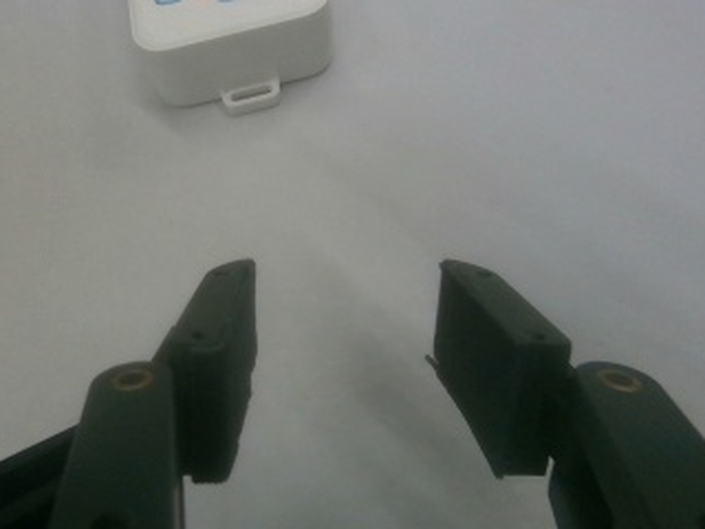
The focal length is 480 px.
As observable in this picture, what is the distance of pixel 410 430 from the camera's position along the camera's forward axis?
0.431ft

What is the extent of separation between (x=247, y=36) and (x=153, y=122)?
0.05 m

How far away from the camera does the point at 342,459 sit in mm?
128

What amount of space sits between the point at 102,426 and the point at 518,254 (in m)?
0.13

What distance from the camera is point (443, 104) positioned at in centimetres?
17.9

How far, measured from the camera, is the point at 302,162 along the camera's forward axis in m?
0.17

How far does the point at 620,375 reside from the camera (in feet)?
0.24

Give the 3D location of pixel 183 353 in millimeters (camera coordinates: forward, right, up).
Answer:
(68, -25, -13)

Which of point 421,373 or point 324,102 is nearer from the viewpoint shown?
point 421,373

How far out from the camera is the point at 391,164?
16.8 centimetres

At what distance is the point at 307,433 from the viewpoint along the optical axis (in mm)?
131

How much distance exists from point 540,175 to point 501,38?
6.5cm

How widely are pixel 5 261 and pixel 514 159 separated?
0.579 ft

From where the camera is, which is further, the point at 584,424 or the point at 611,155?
the point at 611,155

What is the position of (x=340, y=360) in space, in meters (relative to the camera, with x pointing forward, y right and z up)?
(0.139, -0.004, -0.028)

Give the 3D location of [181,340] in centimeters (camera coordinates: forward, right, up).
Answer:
(7.0, -2.6, -1.1)

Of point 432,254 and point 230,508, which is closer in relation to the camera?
point 230,508

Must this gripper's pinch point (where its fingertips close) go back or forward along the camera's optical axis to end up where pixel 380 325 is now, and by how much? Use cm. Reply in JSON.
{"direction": "forward", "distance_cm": 3.1}

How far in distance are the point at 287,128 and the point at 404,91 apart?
0.05 meters

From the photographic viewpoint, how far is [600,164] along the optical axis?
0.17 meters

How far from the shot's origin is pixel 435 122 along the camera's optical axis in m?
0.18

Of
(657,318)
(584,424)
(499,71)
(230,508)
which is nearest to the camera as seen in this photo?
(584,424)

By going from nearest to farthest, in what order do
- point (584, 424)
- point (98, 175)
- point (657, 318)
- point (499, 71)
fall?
point (584, 424) < point (657, 318) < point (98, 175) < point (499, 71)

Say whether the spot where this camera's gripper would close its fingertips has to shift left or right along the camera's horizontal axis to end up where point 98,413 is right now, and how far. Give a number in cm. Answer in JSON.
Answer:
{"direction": "left", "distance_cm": 3.0}

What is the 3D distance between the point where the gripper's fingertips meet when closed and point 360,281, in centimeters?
3.7

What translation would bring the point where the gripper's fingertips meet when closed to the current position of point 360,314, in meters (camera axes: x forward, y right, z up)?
(0.032, 0.004, -0.008)

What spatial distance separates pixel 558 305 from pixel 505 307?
0.07 metres
